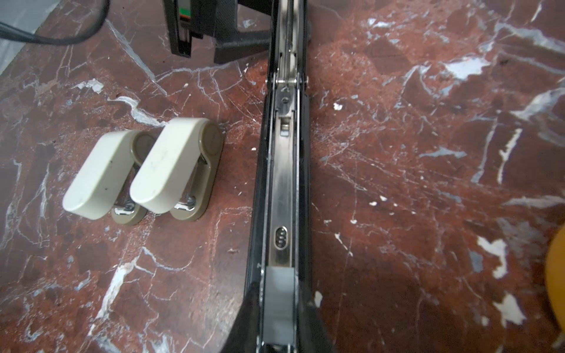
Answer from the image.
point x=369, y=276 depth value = 0.10 meters.
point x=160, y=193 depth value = 0.11 meters.
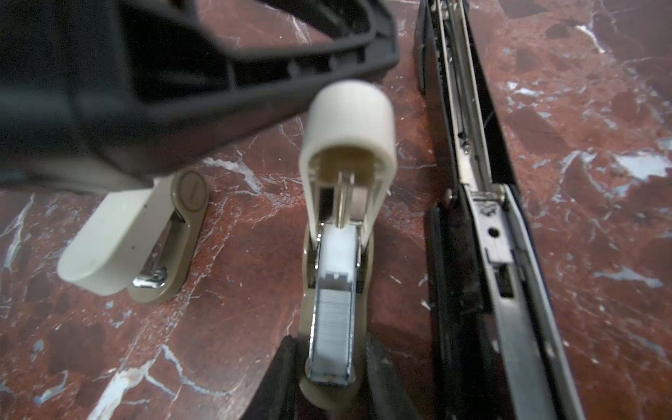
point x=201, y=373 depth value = 0.10 meters.
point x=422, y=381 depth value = 0.09 meters.
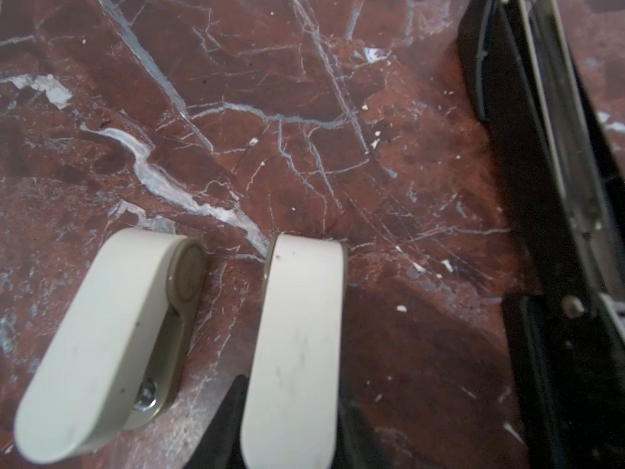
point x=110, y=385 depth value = 0.06 meters.
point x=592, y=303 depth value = 0.08 meters.
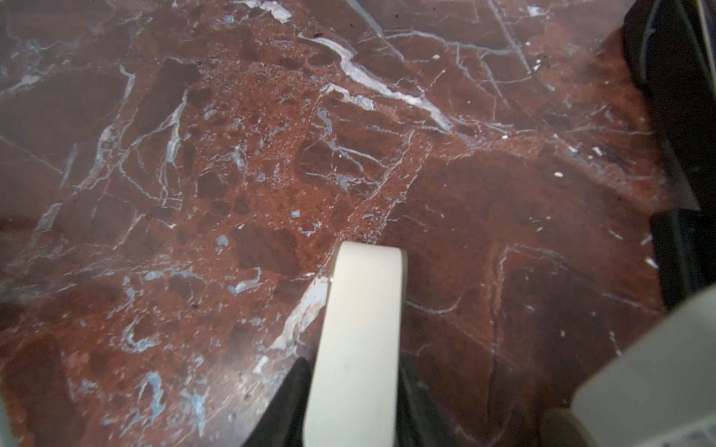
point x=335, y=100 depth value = 0.15 meters.
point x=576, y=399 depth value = 0.08 meters.
